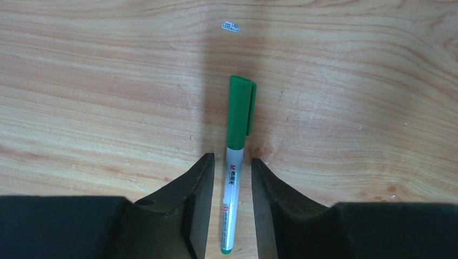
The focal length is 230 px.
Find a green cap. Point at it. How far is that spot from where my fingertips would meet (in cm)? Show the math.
Where the fingertips would meet: pixel (231, 160), depth ≈ 14.9 cm
Green cap: pixel (242, 86), depth ≈ 11.8 cm
Forward = object depth − fingertip depth = 11.8 − 14.9 = -3.1 cm
Right of the fingertips ≈ 0.6 cm
Down from the fingertips ≈ -4.1 cm
Straight-line distance = √(forward² + right² + down²) = √((-3.1)² + 0.6² + (-4.1)²) = 5.2 cm
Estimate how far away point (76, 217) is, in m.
0.03
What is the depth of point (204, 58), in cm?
12.2
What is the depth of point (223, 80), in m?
0.13
